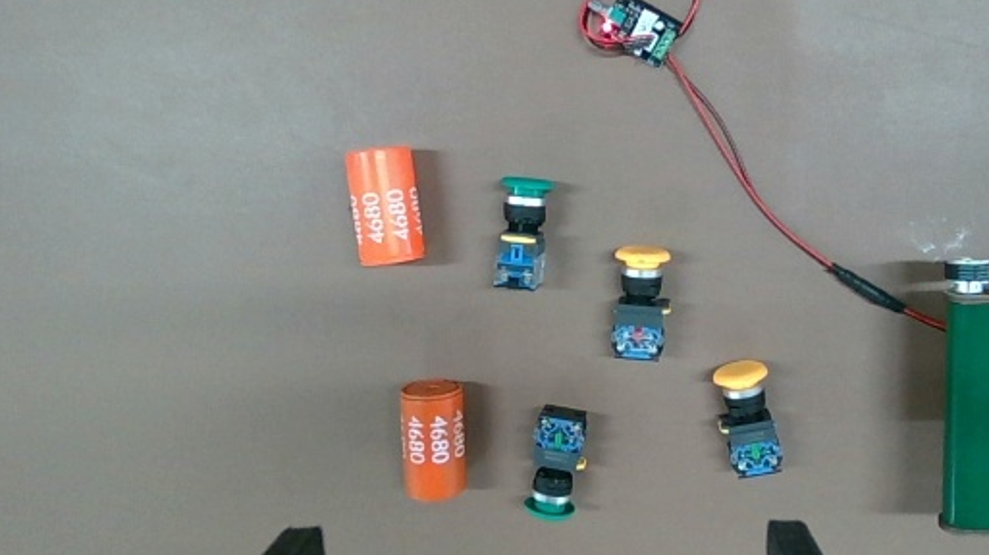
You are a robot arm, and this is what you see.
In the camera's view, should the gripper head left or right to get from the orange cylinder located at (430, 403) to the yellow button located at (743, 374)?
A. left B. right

B

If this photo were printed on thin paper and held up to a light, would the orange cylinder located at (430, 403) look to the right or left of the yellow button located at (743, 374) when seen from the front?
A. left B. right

A

